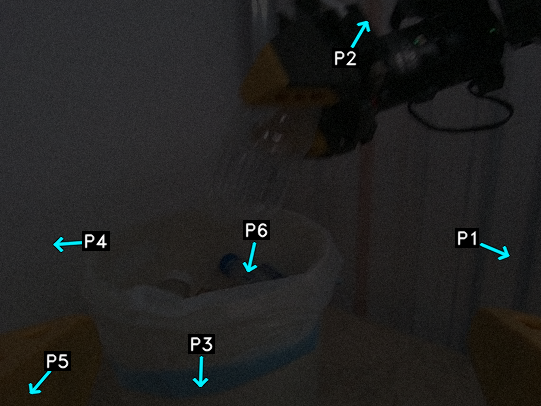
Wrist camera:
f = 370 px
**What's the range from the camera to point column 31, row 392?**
7.3 centimeters

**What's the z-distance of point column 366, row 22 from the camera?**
24.8 centimeters

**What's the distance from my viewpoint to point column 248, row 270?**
48.2 centimeters

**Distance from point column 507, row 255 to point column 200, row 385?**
56.4 centimeters

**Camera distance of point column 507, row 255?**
62.7 centimeters

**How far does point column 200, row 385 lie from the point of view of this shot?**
31.9 centimeters

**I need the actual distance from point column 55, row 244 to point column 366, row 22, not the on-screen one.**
60.2 centimeters

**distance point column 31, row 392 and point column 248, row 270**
41.3 centimeters

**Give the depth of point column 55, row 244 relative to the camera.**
62.5 centimeters

